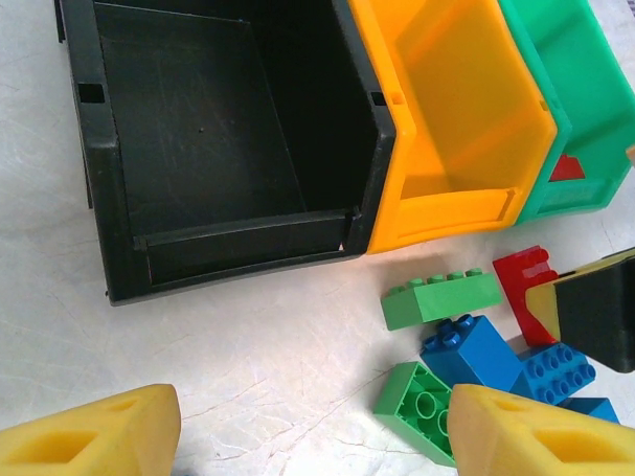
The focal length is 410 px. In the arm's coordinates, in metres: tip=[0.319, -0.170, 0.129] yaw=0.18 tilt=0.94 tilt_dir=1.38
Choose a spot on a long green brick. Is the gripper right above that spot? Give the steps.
Long green brick: at (440, 295)
Spot straight below the gripper: (205, 416)
Offset right in the picture: about 0.114 m
Offset up in the picture: about 0.060 m
Picture right, in the arm's axes = (cos(yaw), sin(yaw)) = (cos(0.18), sin(0.18)) = (0.984, 0.179)
Picture up, in the arm's axes = (-sin(yaw), cos(yaw)) = (-0.179, 0.984)
Move = offset right * picture right + offset up * picture up = 0.114 * (0.984, 0.179) + 0.060 * (-0.179, 0.984) = (0.101, 0.079) m
Target = tip + move = (0.319, -0.170) + (0.101, 0.079) = (0.420, -0.091) m
Distance to move = sqrt(0.101^2 + 0.079^2) = 0.128 m
Lined up (within 0.02 m)? 0.128 >= 0.02, so no
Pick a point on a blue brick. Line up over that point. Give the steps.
Blue brick: at (474, 350)
Spot straight below the gripper: (205, 416)
Offset right in the picture: about 0.135 m
Offset up in the picture: about 0.031 m
Picture right, in the arm's axes = (cos(yaw), sin(yaw)) = (cos(0.18), sin(0.18)) = (0.984, 0.179)
Picture up, in the arm's axes = (-sin(yaw), cos(yaw)) = (-0.179, 0.984)
Move = offset right * picture right + offset up * picture up = 0.135 * (0.984, 0.179) + 0.031 * (-0.179, 0.984) = (0.127, 0.055) m
Target = tip + move = (0.319, -0.170) + (0.127, 0.055) = (0.446, -0.115) m
Distance to move = sqrt(0.127^2 + 0.055^2) = 0.138 m
Lined up before moving (within 0.02 m)? 0.138 >= 0.02, so no
